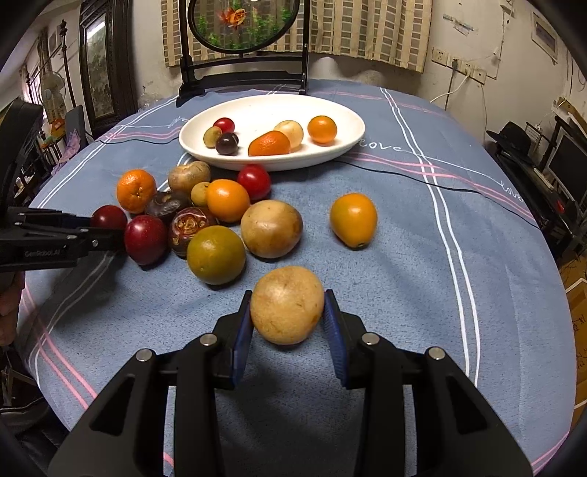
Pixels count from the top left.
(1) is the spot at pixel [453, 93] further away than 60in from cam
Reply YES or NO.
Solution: NO
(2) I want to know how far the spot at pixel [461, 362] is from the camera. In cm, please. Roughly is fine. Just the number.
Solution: 10
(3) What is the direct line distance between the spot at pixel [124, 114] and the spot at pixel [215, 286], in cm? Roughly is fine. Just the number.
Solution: 171
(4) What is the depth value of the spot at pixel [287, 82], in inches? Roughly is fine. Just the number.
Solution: 19
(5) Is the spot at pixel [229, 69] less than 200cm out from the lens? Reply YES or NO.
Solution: YES
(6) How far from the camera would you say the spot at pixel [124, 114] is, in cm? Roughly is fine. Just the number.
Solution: 108
